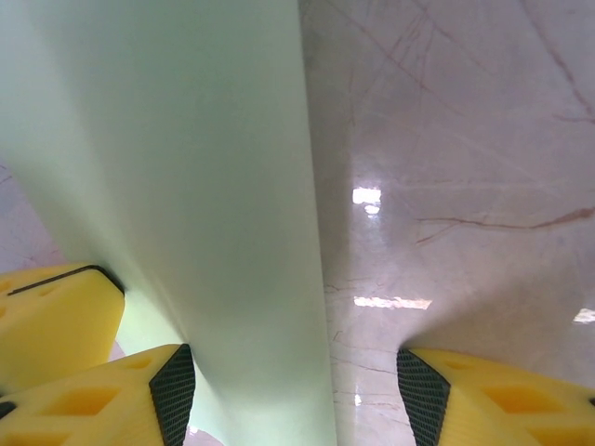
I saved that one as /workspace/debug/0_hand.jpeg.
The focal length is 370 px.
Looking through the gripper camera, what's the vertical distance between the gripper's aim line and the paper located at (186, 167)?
5.0 centimeters up

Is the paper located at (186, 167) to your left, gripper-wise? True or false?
true

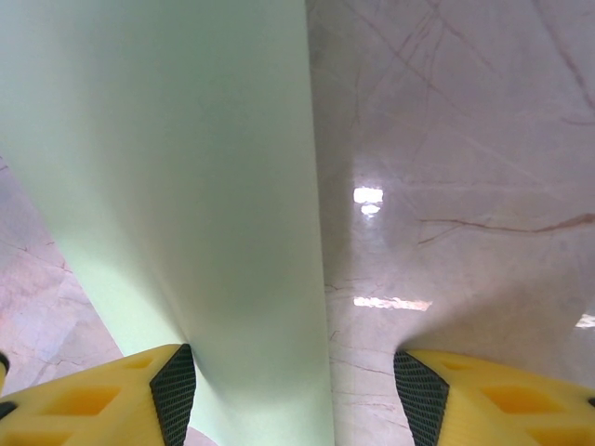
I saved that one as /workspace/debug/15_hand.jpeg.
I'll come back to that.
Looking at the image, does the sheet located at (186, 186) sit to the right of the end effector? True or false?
false

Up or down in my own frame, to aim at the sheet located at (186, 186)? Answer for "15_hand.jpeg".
up

